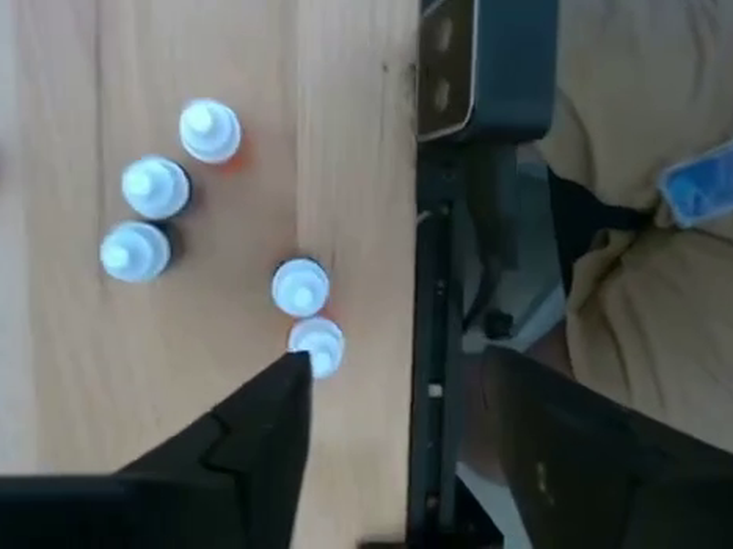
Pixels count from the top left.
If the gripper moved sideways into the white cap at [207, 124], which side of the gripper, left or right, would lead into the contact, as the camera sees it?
left

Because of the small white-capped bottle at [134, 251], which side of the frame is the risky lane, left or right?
left

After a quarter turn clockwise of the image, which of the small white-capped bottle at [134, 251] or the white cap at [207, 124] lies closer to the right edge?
the white cap

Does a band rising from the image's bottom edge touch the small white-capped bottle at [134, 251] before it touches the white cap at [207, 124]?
yes

